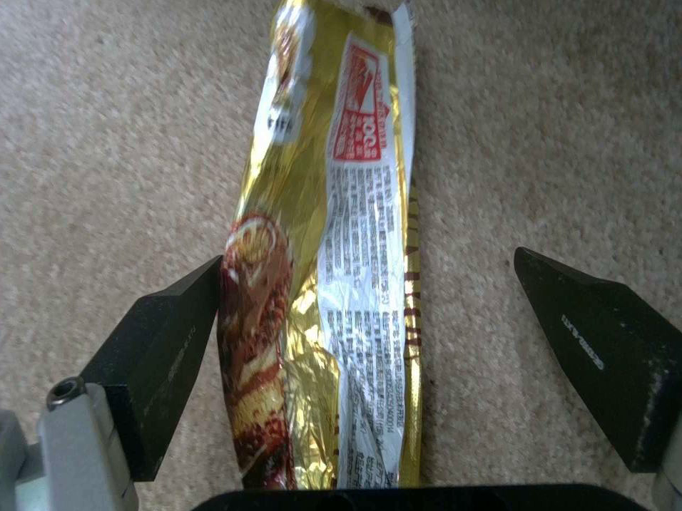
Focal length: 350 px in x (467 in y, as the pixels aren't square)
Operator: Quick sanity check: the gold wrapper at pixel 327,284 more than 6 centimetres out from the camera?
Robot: yes
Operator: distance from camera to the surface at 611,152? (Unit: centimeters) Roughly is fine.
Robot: 14 centimetres
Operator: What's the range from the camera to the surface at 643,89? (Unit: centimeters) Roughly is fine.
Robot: 14 centimetres
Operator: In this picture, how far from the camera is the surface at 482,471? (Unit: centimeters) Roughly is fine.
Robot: 12 centimetres
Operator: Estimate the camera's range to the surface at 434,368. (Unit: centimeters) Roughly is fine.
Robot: 13 centimetres
